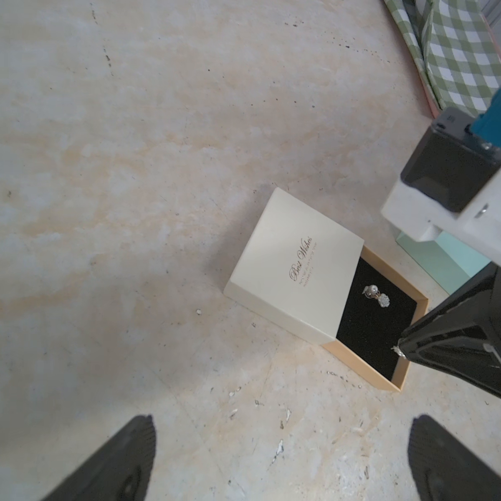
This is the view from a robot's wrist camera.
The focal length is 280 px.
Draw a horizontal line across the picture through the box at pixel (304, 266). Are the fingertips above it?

No.

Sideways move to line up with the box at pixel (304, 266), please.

I'd say 0.024 m right.

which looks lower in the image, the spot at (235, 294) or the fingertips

The fingertips are lower in the image.

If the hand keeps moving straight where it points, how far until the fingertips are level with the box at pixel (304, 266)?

Around 0.134 m to go.

